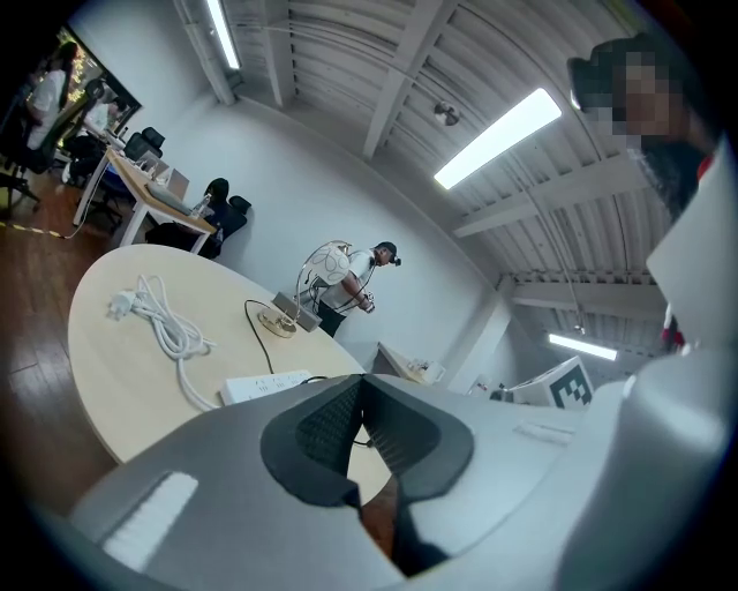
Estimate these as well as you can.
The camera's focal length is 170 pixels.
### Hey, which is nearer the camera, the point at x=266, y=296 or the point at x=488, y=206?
point at x=266, y=296

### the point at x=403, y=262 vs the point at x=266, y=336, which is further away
point at x=403, y=262

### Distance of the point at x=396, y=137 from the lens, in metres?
1.76

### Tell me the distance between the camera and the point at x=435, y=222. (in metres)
2.27

